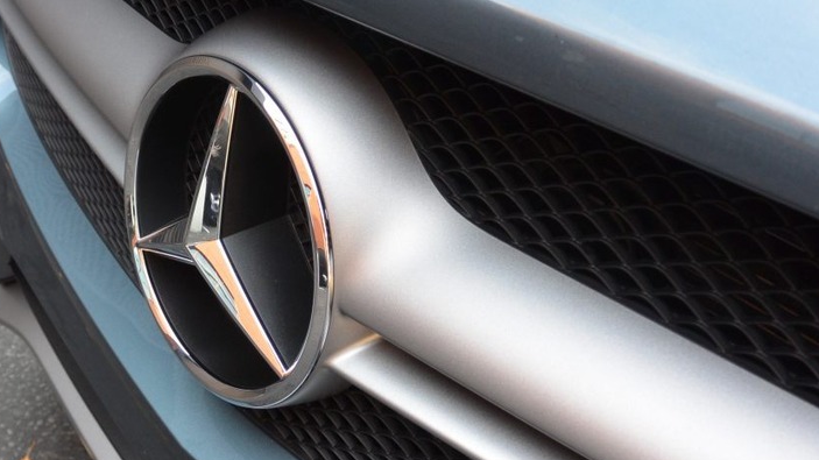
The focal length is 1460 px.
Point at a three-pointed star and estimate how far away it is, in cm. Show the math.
Location: (210, 245)
Endpoints: (227, 92), (275, 373)
Size in pixels = √((275 − 227)² + (373 − 92)²) = 285 px
Actual size ≈ 14.7 cm
Depth = focal length × actual size / size in pixels = 1460 × 14.7 / 285 = 75.3 cm
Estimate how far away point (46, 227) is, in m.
0.938
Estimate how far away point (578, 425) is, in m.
0.623
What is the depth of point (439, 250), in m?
0.668
